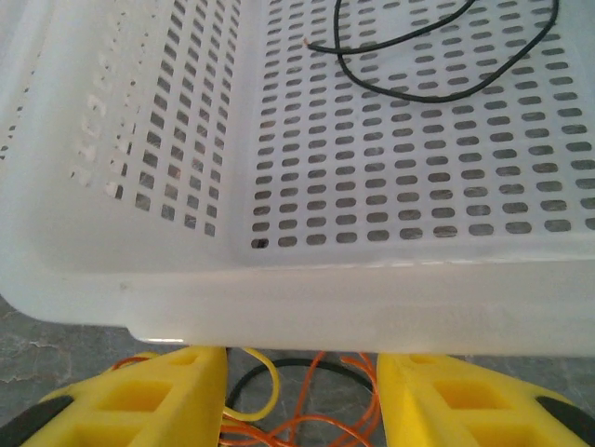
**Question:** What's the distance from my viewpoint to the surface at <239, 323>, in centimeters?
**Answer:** 8.2 cm.

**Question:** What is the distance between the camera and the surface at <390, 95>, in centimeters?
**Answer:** 20.5 cm.

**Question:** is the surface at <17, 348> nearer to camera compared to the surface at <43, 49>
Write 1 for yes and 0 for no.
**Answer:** 0

